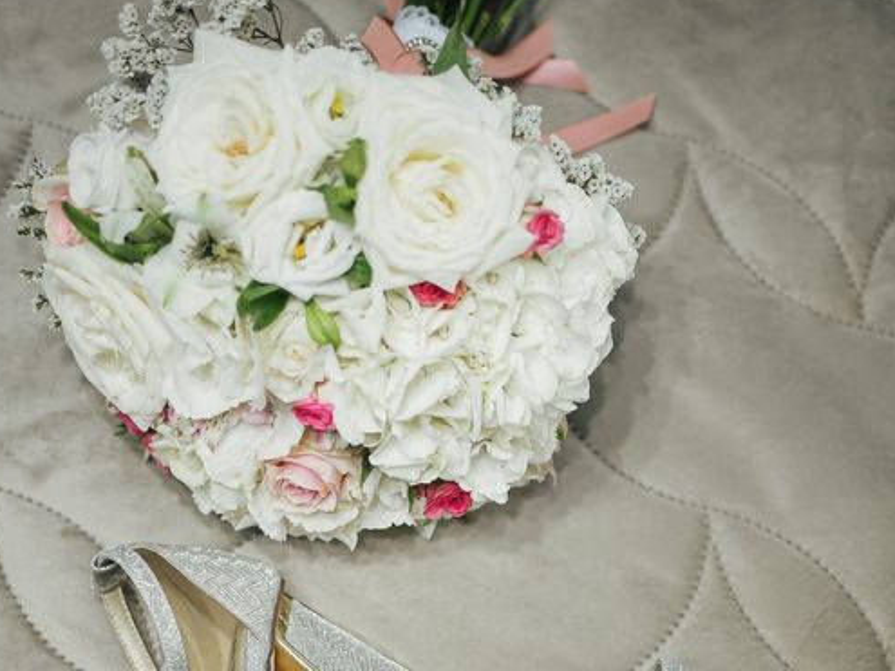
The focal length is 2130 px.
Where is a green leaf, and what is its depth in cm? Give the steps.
Position in the image: (118, 248)
Edges: (65, 216), (160, 250)
Size in pixels = √((160 - 65)² + (250 - 216)²) = 101 px
True size ≈ 4.0 cm
Distance = focal length × true size / size in pixels = 2130 × 4.0 / 101 = 84.4 cm
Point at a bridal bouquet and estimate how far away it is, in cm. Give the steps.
Position in the image: (326, 268)
Edges: (87, 132), (570, 409)
Size in pixels = √((570 - 87)² + (409 - 132)²) = 557 px
True size ≈ 22.4 cm
Distance = focal length × true size / size in pixels = 2130 × 22.4 / 557 = 85.7 cm
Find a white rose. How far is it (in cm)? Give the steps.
Position in the image: (438, 183)
Edges: (429, 78), (449, 290)
Size in pixels = √((449 - 429)² + (290 - 78)²) = 213 px
True size ≈ 8.4 cm
Distance = focal length × true size / size in pixels = 2130 × 8.4 / 213 = 84.0 cm
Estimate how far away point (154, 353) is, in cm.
86.4
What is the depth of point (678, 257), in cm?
109.7
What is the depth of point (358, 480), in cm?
91.5
